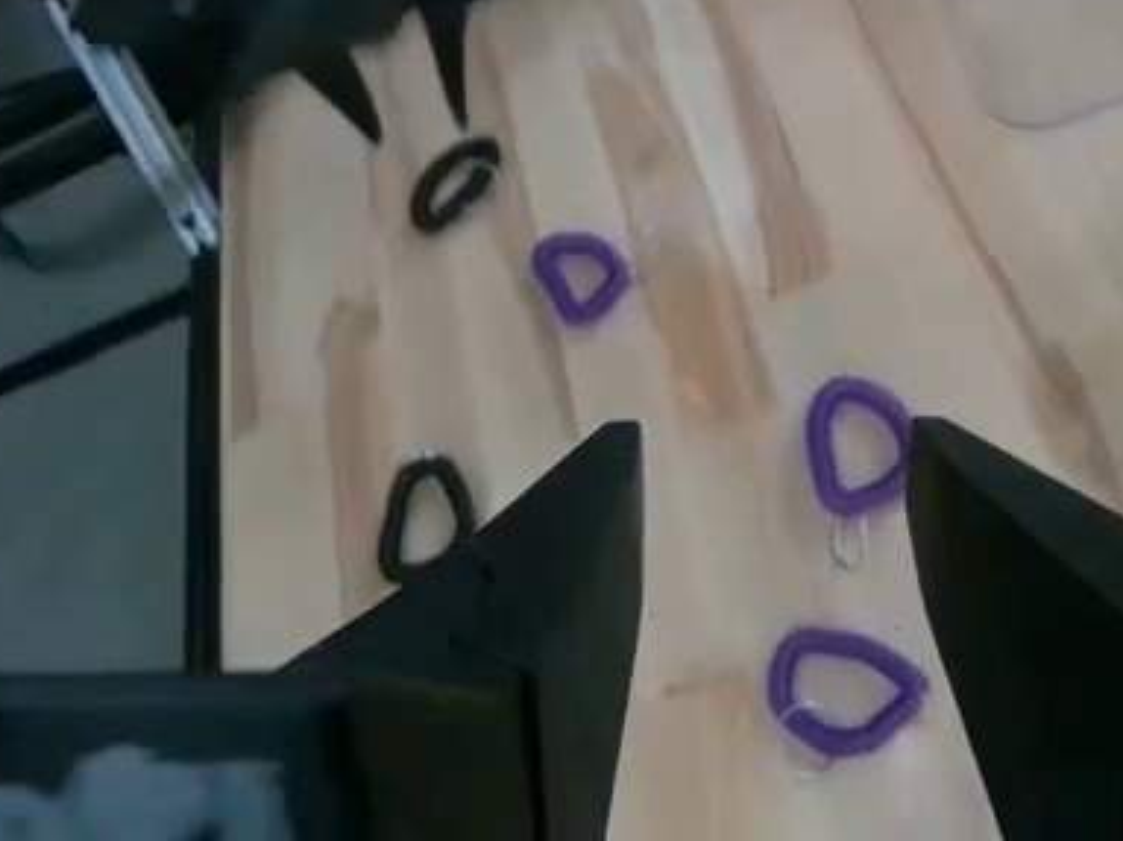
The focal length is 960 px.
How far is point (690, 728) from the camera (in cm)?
35.0
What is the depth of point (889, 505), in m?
0.36
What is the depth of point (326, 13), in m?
0.29
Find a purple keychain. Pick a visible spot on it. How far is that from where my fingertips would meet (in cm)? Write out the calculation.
Where the fingertips would meet: at (795, 473), depth ≈ 10.9 cm
Purple keychain: at (860, 443), depth ≈ 37.6 cm
Ahead = object depth − fingertip depth = 37.6 − 10.9 = 26.7 cm
Right of the fingertips ≈ 5.2 cm
Down from the fingertips ≈ 3.4 cm
Total distance = √(ahead² + right² + down²) = √(26.7² + 5.2² + 3.4²) = 27.4 cm
